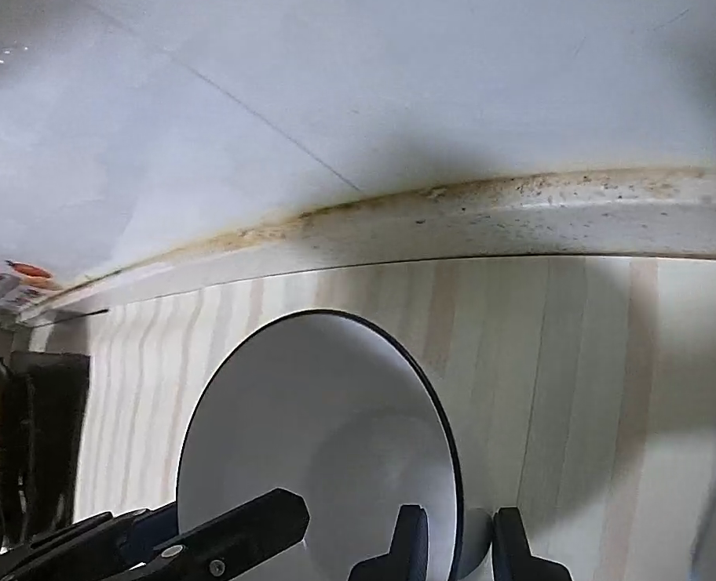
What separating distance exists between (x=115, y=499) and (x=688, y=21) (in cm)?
52.1

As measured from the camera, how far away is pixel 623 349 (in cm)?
16.9

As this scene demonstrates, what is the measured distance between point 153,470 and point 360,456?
264 millimetres

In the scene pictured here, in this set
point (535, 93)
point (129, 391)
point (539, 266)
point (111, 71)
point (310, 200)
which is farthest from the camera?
point (129, 391)

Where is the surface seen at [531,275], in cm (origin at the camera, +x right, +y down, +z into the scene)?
(7.6, -0.8, 20.6)

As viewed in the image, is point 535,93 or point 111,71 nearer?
point 535,93

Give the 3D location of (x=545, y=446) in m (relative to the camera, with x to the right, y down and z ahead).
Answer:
(0.074, 0.061, 0.175)

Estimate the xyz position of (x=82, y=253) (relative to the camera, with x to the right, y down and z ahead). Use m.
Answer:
(-0.257, -0.047, 0.401)

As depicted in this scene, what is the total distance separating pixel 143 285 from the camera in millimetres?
410

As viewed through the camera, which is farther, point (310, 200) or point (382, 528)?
point (310, 200)

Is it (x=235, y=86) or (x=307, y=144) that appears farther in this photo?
(x=307, y=144)

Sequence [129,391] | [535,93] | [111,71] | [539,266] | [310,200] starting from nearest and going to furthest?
[535,93] < [111,71] < [539,266] < [310,200] < [129,391]

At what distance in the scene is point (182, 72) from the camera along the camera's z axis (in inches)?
6.52

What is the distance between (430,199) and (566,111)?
0.243ft

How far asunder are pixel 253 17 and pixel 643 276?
174 millimetres

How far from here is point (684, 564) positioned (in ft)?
0.41

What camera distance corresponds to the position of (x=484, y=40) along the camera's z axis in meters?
0.13

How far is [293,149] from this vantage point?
21.1cm

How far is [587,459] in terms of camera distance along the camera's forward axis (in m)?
0.16

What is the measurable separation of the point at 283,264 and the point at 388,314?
0.09 m

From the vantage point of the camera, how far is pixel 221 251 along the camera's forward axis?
0.30 m

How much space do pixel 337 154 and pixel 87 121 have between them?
0.12 metres

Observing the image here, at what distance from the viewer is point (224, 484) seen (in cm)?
17.2
